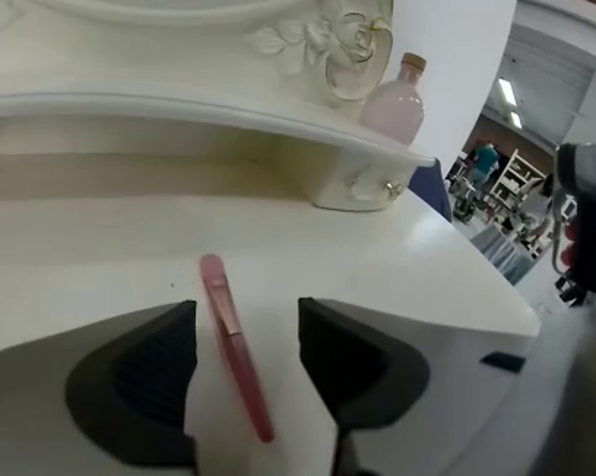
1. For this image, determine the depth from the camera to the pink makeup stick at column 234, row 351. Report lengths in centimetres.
Approximately 11.0 cm.
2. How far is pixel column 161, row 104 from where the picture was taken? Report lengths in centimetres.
Approximately 9.2 cm.
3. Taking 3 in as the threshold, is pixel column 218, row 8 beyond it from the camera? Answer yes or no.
Yes
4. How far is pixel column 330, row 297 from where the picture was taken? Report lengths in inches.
Estimated at 6.5 in.
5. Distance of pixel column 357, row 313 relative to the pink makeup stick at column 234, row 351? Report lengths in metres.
Roughly 0.067 m in a straight line.
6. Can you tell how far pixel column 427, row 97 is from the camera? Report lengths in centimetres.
Depth: 41.9 cm.
